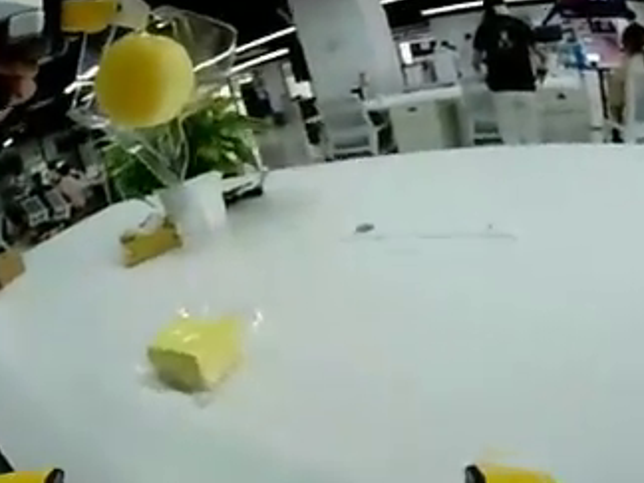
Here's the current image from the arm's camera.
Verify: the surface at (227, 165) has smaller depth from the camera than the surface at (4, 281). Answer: Yes.
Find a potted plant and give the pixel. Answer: (195, 167)
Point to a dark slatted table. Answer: Not in frame.
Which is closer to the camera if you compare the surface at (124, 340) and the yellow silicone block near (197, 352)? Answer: yellow silicone block near (197, 352)
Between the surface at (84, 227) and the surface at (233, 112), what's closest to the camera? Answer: surface at (233, 112)
